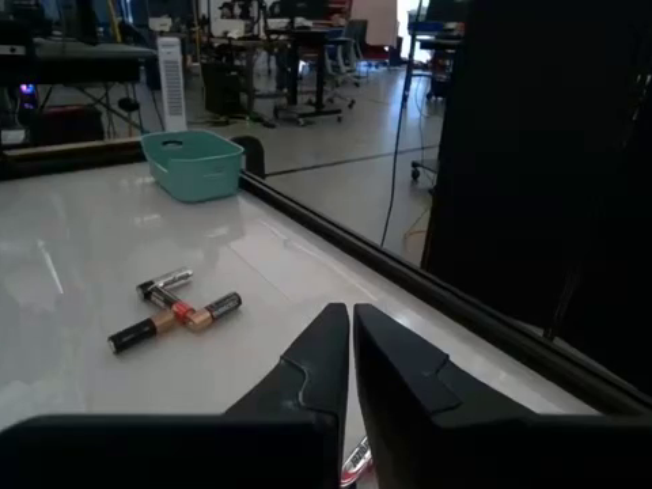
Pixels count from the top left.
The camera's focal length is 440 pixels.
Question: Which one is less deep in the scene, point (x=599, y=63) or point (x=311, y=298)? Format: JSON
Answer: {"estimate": "point (x=311, y=298)"}

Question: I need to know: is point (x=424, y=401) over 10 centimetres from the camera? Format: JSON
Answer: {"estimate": false}

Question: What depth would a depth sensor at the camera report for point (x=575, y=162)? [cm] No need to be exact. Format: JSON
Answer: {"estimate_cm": 144}

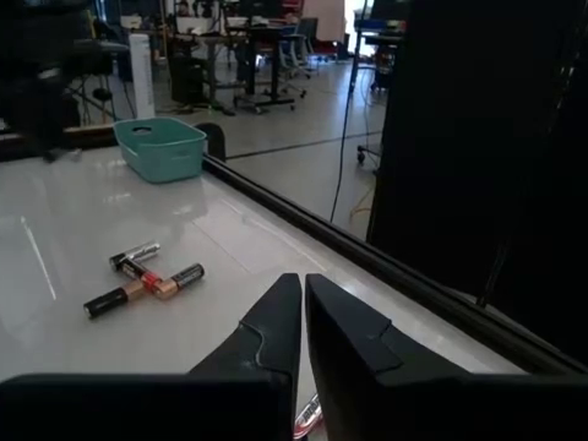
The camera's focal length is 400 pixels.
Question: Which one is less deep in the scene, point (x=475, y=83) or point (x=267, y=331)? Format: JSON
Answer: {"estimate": "point (x=267, y=331)"}

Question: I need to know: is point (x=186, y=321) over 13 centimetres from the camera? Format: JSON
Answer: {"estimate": true}

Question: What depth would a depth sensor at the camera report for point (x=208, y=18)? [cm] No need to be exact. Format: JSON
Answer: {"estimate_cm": 431}

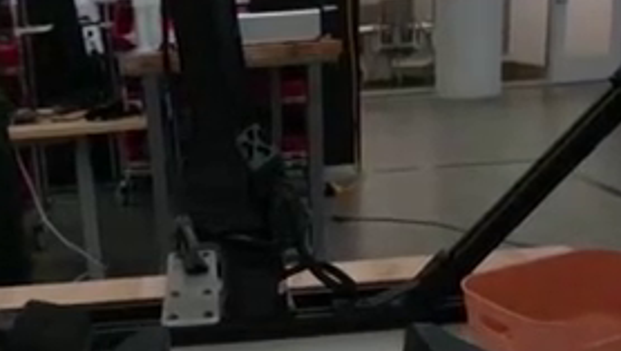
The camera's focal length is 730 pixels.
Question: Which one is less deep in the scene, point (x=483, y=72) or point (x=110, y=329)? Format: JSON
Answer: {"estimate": "point (x=110, y=329)"}

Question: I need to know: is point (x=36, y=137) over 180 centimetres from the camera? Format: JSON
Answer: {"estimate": true}

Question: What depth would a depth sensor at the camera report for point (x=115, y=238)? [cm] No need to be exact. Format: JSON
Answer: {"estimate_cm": 326}

